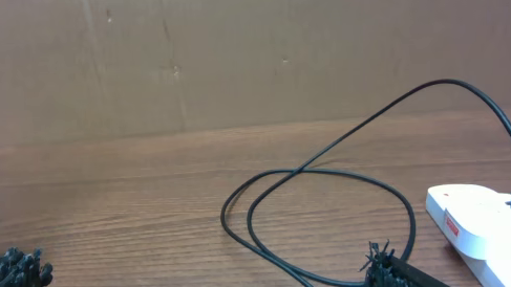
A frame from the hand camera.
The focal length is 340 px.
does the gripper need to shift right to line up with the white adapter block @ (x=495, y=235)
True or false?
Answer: true
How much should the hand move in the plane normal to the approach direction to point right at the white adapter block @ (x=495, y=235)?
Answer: right: 22.0 centimeters, down: 9.7 centimeters
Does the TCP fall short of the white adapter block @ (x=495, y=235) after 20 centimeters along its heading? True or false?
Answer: false
